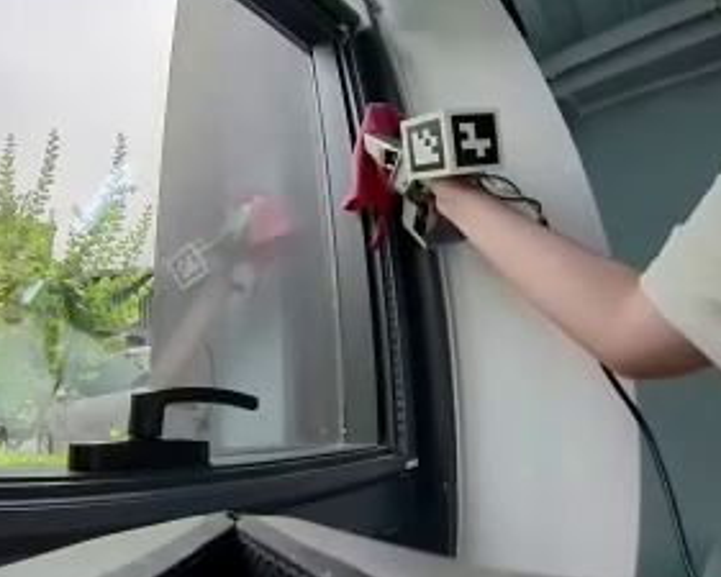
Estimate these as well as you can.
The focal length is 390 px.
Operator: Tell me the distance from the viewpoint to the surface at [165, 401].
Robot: 263 mm
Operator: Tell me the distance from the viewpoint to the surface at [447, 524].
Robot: 477 mm
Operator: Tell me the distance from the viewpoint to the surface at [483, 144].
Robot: 400 mm
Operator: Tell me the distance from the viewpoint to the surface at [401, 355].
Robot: 528 mm
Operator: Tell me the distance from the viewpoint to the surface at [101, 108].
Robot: 319 mm
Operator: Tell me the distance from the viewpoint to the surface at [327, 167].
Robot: 642 mm
